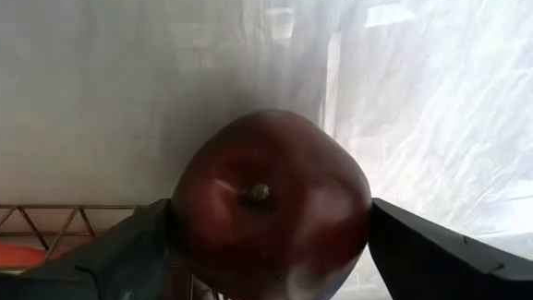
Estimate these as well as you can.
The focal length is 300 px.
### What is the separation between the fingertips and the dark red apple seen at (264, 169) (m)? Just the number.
0.029

